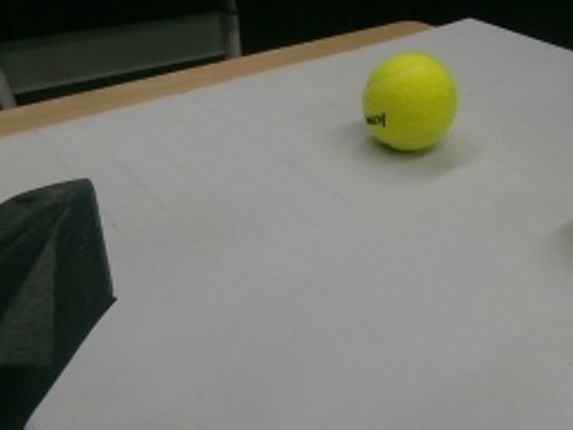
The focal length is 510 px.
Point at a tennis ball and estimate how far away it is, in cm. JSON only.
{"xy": [409, 92], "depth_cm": 32.9}
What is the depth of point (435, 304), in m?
0.247
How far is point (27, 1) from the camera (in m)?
1.326
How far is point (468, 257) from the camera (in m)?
0.278
